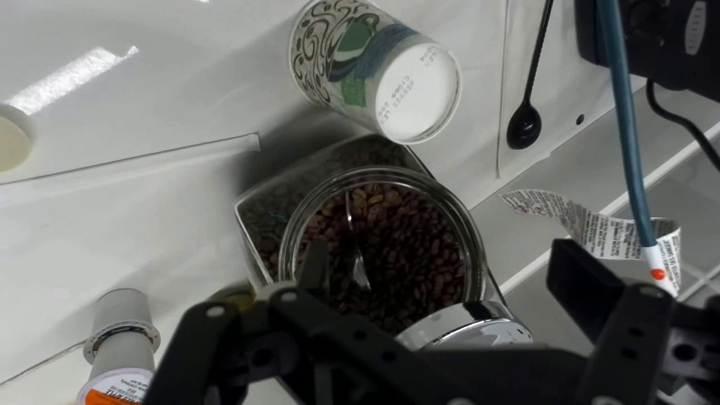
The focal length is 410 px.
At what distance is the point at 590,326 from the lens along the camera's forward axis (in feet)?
0.43

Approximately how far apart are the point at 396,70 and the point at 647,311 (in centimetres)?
16.9

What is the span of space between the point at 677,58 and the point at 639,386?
1.251 feet

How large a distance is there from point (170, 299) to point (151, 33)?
0.733 ft

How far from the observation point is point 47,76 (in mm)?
247

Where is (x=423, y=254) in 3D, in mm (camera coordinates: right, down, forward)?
(48, 39, 328)

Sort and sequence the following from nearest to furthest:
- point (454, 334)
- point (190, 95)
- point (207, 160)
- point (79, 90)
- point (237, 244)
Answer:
point (454, 334) < point (79, 90) < point (190, 95) < point (207, 160) < point (237, 244)

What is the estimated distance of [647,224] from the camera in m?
0.25

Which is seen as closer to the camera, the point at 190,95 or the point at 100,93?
the point at 100,93

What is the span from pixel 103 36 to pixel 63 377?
0.929 ft

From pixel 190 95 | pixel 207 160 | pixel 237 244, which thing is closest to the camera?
pixel 190 95

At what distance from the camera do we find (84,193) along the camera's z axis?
29.1 centimetres

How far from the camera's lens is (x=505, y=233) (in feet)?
1.50

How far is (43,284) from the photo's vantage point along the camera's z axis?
1.017 feet

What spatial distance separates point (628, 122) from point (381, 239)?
174 mm

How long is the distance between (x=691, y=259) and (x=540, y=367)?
393mm

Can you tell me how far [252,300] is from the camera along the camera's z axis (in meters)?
0.37

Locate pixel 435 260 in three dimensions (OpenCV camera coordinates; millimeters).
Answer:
(58, 44, 331)

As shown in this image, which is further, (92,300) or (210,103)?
(92,300)

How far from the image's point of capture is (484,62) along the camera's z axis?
0.39 metres

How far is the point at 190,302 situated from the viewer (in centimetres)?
37.9

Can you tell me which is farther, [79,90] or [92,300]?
[92,300]

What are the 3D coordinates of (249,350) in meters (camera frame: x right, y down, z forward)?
(-0.031, 0.039, 0.111)
